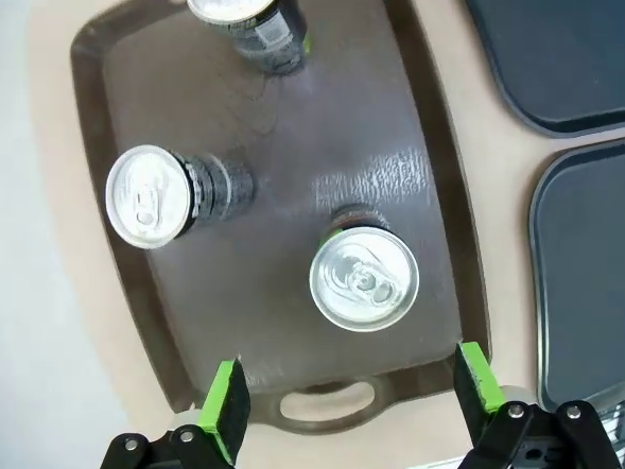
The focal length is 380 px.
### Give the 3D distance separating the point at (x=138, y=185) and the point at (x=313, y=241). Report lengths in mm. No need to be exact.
That's roughly 150 mm.

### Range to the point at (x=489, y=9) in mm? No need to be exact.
252 mm.

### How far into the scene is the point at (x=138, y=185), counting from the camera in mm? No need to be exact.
It's about 184 mm away.

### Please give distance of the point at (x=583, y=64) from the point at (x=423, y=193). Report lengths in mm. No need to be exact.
Close to 191 mm.

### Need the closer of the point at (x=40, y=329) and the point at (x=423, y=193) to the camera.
The point at (x=423, y=193), by the look of it.

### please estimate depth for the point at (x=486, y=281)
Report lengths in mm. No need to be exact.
It's about 292 mm away.

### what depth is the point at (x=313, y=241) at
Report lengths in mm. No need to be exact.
The point at (x=313, y=241) sits about 299 mm away.

